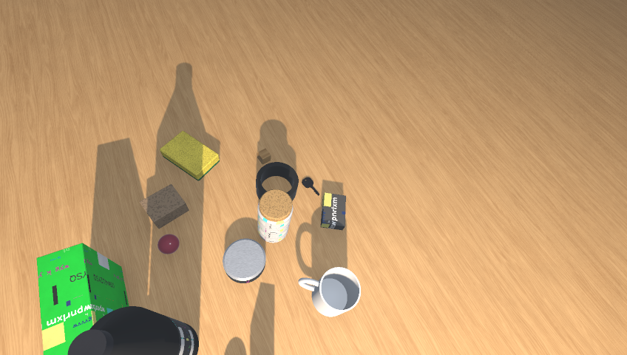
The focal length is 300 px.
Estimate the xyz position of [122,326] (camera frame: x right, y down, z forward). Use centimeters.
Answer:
(-19.8, 15.5, 30.8)

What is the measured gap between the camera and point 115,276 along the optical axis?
53.7 cm

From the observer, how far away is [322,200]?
720 mm

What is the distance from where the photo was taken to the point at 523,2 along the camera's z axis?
143.6 centimetres

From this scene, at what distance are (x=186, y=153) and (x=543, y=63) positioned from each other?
1.374 metres

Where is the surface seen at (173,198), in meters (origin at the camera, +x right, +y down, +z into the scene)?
(-0.296, 0.045, 0.628)

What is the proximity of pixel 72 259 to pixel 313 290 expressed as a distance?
40.2 cm

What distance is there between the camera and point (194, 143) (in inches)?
28.15

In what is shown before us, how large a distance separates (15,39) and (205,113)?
1.899 feet

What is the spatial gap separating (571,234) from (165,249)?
1.003m

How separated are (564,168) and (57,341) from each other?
4.109 ft

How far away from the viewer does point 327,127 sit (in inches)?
33.31

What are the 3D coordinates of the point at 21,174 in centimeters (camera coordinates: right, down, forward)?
(-63.2, -0.7, 64.3)

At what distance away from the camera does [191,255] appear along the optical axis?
0.615m

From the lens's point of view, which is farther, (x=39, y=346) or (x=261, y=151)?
(x=261, y=151)

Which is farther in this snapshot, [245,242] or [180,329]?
[245,242]

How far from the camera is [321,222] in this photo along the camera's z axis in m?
0.690

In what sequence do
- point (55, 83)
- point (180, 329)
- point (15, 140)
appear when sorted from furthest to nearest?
point (55, 83) → point (15, 140) → point (180, 329)

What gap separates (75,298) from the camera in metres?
0.416

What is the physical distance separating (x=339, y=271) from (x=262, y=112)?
1.607 feet

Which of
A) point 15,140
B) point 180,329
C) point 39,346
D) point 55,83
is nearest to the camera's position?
point 180,329

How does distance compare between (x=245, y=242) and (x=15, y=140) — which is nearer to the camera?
(x=245, y=242)

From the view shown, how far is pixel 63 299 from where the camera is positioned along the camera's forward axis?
0.413m
